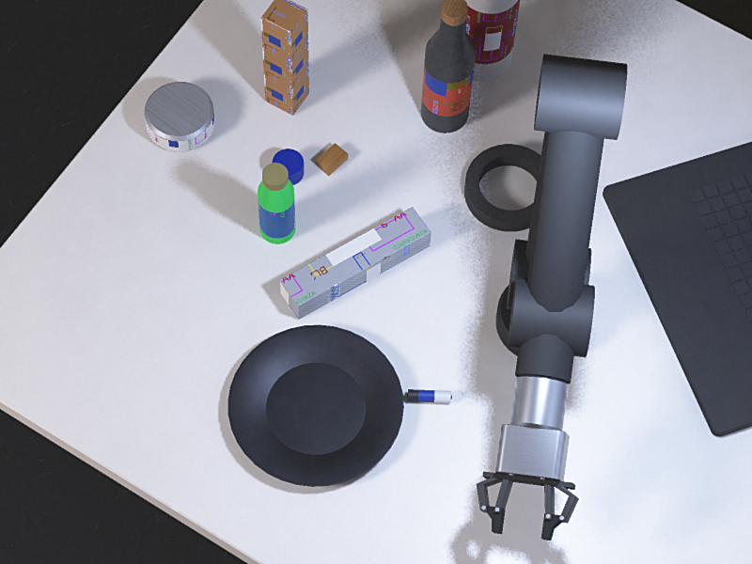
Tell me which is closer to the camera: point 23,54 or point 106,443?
point 106,443

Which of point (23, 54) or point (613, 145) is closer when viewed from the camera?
point (613, 145)

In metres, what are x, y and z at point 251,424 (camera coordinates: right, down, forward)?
(-0.143, 0.163, 2.346)

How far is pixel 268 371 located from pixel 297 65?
37.6 cm

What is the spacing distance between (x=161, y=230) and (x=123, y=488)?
934 mm

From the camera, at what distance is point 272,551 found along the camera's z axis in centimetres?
228.9

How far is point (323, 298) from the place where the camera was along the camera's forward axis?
241.1 cm

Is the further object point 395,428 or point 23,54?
point 23,54

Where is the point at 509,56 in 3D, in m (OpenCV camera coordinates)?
(0.167, -0.281, 2.560)

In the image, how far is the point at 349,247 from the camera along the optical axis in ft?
7.95

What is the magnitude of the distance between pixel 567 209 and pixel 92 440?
2.026 ft

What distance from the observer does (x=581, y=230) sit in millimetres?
2166

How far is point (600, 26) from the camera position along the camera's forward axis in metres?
2.62

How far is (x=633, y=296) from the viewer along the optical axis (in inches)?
96.16

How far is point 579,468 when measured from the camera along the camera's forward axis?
7.682 ft

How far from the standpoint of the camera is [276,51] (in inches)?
95.87

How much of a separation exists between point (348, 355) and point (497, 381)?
177 millimetres
